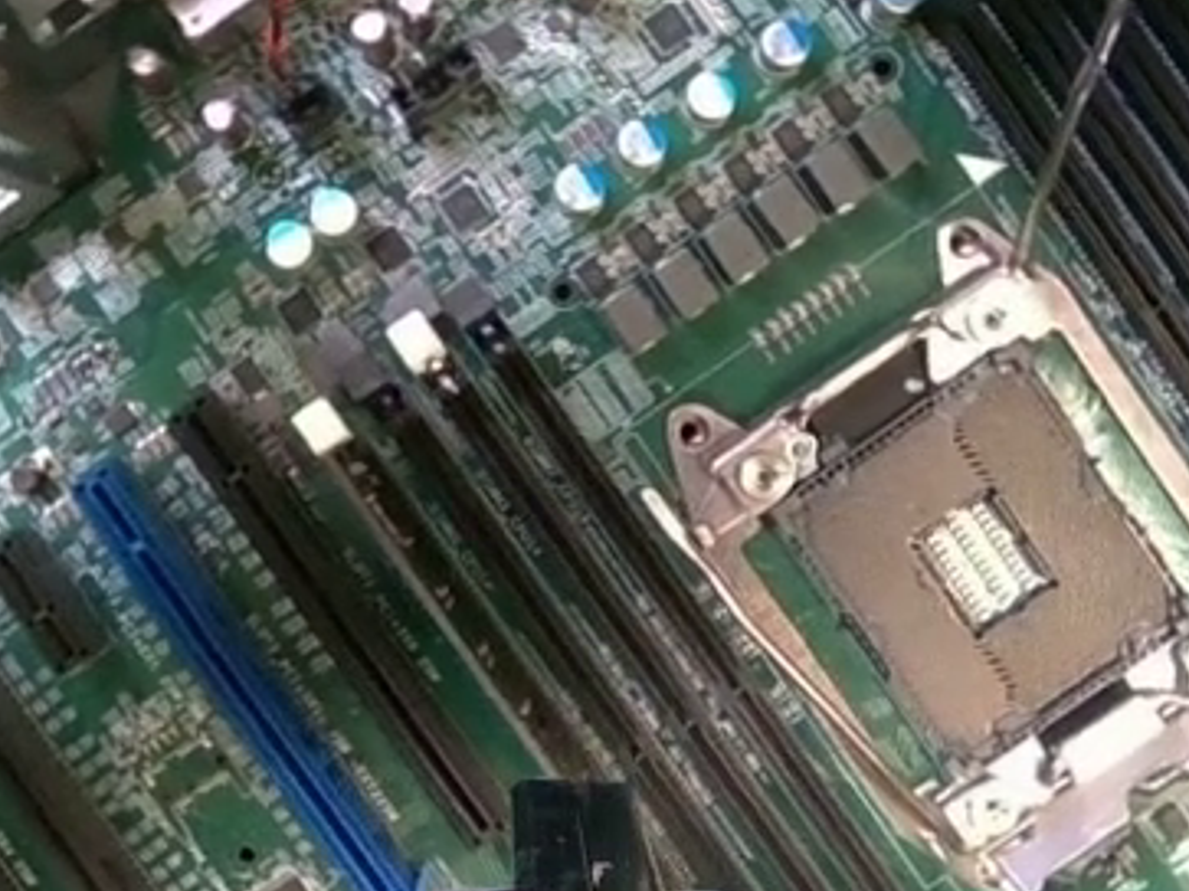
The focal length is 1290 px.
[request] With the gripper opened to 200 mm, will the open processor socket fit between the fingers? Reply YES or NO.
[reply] YES
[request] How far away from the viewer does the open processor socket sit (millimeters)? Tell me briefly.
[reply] Looking through the camera, the open processor socket is about 222 mm away.
